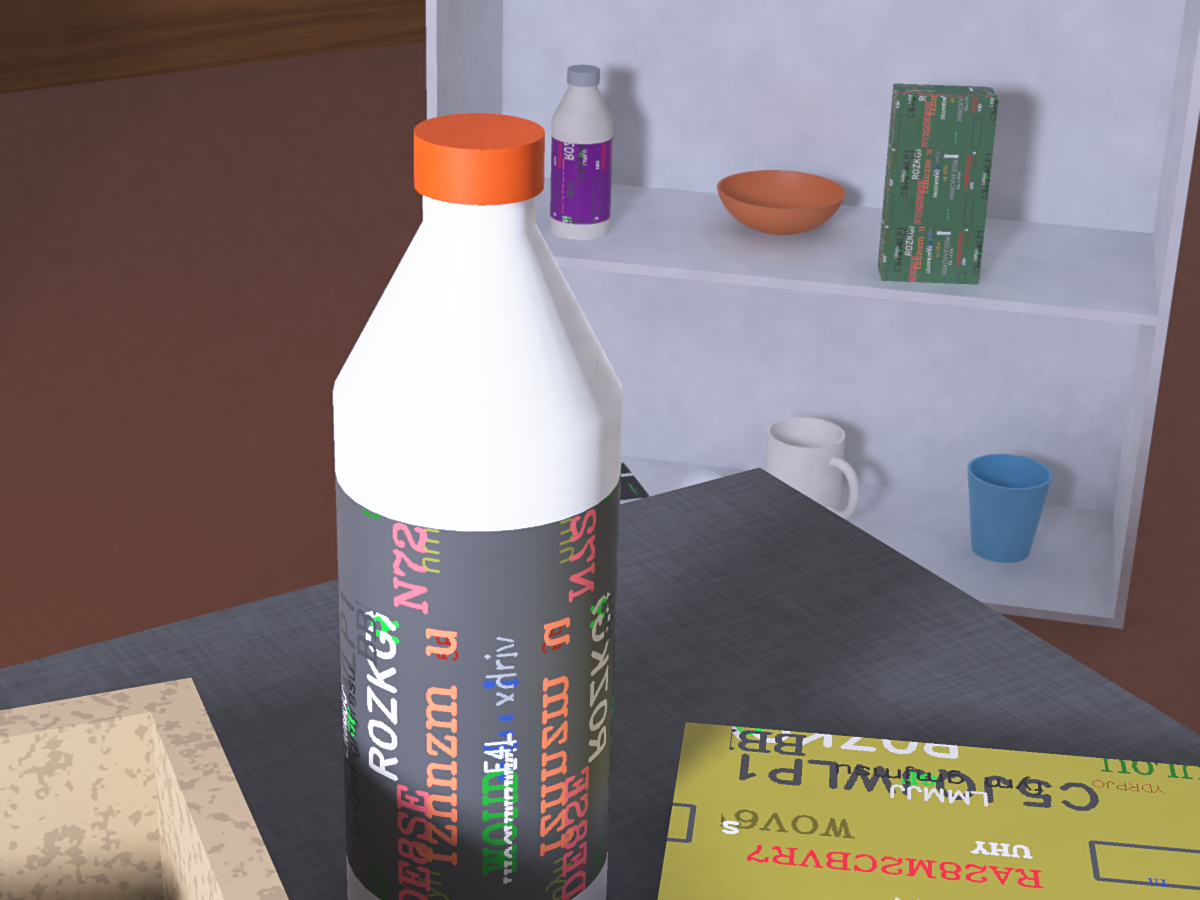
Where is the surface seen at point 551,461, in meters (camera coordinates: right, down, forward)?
(-0.011, 0.003, 0.485)

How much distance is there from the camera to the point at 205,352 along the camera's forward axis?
2.513 meters

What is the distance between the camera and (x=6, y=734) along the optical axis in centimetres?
49.6

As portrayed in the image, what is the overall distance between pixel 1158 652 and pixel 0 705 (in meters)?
1.451

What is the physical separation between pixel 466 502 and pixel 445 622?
0.032 meters

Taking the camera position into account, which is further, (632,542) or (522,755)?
(632,542)

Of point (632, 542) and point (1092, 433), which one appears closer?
point (632, 542)

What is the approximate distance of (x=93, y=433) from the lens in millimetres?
2294

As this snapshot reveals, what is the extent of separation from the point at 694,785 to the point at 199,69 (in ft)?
10.809

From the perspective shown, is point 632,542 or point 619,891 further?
point 632,542

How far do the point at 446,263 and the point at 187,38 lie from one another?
3.326m

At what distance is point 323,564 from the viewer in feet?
6.667

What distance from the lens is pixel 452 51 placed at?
192.5 cm

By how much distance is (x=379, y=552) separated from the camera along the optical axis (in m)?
0.498

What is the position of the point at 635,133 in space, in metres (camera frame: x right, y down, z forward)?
(0.035, -0.316, 2.108)

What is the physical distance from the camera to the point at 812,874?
0.541 metres

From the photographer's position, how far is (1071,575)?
2.032 m
